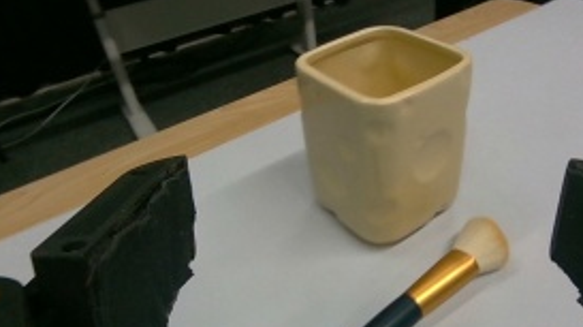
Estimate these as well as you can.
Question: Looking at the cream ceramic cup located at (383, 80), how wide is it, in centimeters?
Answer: 9.9 cm

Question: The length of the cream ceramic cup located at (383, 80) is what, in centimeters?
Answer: 14.1 cm

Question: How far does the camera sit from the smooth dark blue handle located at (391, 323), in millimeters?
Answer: 242 mm

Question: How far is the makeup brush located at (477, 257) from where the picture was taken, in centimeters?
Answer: 26.8 cm

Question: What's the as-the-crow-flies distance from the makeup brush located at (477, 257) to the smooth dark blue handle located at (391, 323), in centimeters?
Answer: 6.5 cm

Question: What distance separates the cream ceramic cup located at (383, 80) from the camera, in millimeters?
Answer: 323 mm

